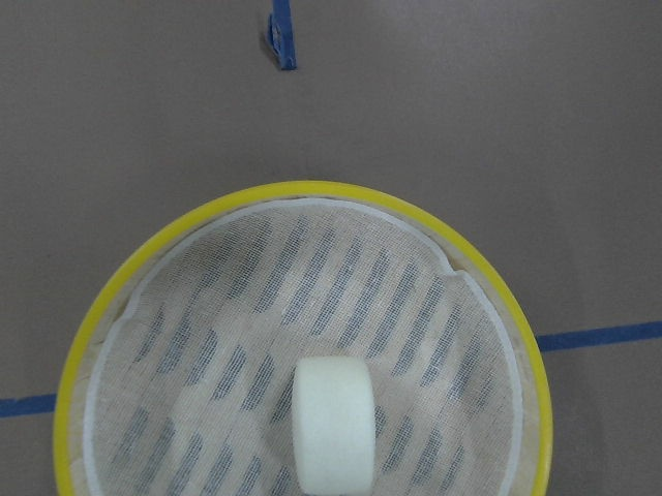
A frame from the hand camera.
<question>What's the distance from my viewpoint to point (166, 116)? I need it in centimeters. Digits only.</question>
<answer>27.6</answer>
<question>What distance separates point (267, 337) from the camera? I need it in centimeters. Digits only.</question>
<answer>24.6</answer>
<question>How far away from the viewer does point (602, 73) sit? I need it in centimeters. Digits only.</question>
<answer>29.6</answer>
